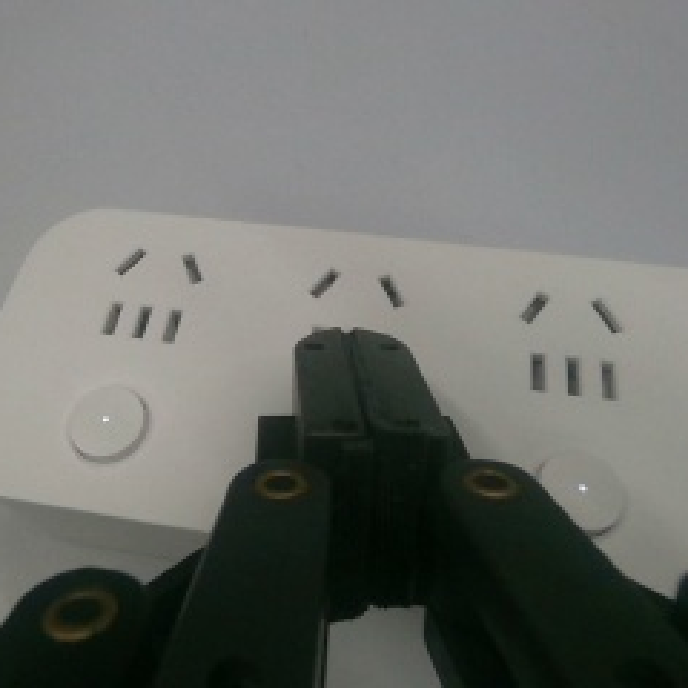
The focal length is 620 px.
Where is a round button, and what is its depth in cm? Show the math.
Position in the image: (107, 419)
Opposite edges: (67, 425), (147, 425)
Span in the image = 147 − 67 = 80 px
Real span ≈ 1.5 cm
Distance from the camera = focal length × real span / span in the image = 620 × 1.5 / 80 = 11.6 cm
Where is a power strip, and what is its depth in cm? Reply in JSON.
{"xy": [216, 345], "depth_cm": 12.5}
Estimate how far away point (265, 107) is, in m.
0.204
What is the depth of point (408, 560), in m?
0.080
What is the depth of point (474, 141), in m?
0.192
